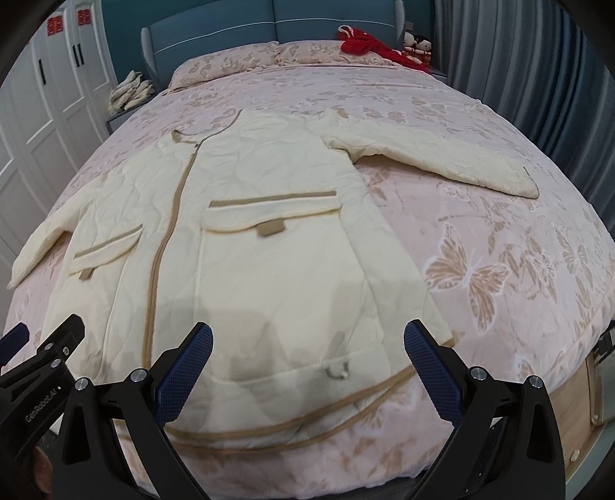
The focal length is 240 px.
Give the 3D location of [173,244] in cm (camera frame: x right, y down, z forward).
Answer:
(-15.8, -1.8, 24.7)

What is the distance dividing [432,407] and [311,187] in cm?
27.1

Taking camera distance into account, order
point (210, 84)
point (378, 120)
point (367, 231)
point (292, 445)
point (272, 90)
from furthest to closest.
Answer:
point (210, 84)
point (272, 90)
point (378, 120)
point (367, 231)
point (292, 445)

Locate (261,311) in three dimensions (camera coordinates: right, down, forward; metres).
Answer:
(-0.039, 0.042, 0.189)

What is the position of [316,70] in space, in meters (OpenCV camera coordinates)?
(0.038, -0.924, 0.904)

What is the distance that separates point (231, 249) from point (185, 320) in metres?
0.084

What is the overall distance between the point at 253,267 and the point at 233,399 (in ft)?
0.384

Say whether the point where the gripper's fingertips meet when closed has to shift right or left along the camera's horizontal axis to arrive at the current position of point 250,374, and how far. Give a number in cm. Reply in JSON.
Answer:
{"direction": "left", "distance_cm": 4.5}

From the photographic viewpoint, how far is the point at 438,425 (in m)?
0.147

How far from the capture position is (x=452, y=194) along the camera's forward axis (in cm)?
31.2

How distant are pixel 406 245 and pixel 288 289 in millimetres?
147

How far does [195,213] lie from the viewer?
27.8 cm

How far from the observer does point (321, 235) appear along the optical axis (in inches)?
9.16

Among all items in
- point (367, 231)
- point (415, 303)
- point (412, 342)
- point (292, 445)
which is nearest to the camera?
point (412, 342)

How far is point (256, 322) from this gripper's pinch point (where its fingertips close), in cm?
7.0

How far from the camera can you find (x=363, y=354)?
17.2 cm

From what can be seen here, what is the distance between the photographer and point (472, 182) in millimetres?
321

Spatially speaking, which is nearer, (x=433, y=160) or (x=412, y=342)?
(x=412, y=342)

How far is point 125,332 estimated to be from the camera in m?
0.181

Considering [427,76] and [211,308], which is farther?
[427,76]

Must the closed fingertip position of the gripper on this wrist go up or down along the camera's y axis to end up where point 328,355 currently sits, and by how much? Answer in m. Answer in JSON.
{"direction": "down", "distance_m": 0.037}

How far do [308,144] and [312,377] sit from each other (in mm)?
317

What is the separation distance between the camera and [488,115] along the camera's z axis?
618 mm

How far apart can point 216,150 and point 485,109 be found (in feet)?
3.611

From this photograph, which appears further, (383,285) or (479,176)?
(479,176)

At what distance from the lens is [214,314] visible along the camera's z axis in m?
0.190

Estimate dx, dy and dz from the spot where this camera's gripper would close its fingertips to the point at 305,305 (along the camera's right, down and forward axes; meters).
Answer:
(-0.004, 0.001, 0.062)
